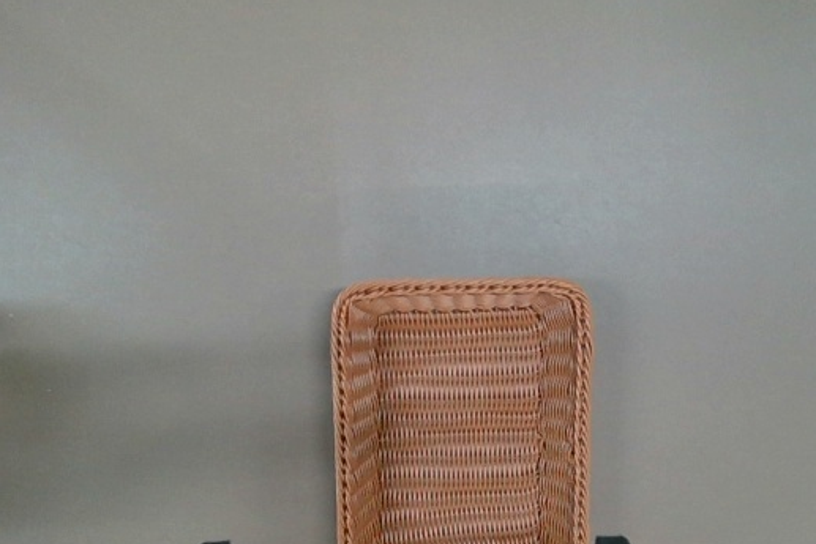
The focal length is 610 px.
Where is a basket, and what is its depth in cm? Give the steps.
Position in the image: (461, 376)
Endpoints: (336, 451), (587, 451)
Span in pixels = 587 - 336 = 251 px
True span: about 24.1 cm
Distance = focal length * true span / span in pixels = 610 * 24.1 / 251 = 58.6 cm
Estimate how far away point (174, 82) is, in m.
0.587
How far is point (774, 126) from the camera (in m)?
0.613
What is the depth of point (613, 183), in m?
0.614
